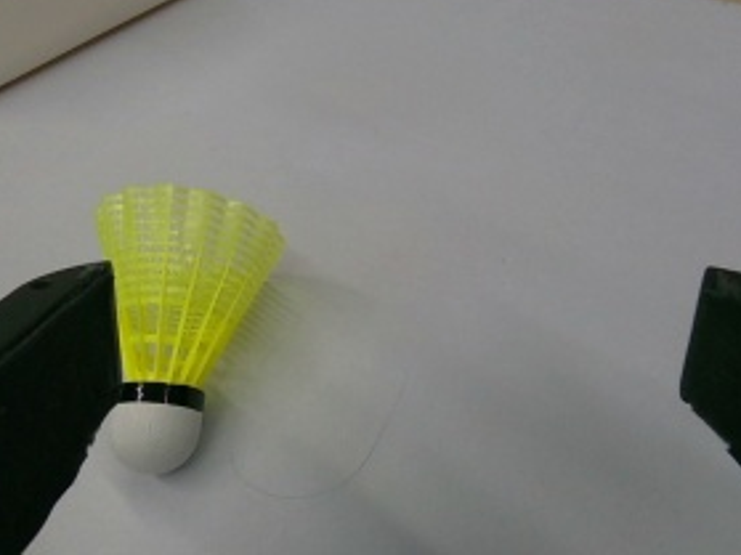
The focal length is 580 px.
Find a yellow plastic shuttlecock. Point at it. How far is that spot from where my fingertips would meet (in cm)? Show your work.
Where the fingertips would meet: pixel (387, 269), depth ≈ 11.2 cm
Yellow plastic shuttlecock: pixel (192, 245), depth ≈ 17.7 cm
Forward = object depth - fingertip depth = 17.7 - 11.2 = 6.5 cm
Right of the fingertips ≈ -5.4 cm
Down from the fingertips ≈ -0.4 cm
Straight-line distance = sqrt(forward^2 + right^2 + down^2) = sqrt(6.5^2 + (-5.4)^2 + (-0.4)^2) = 8.5 cm
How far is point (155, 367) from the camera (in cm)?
17.0
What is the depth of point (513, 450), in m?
0.164
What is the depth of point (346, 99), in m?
0.300
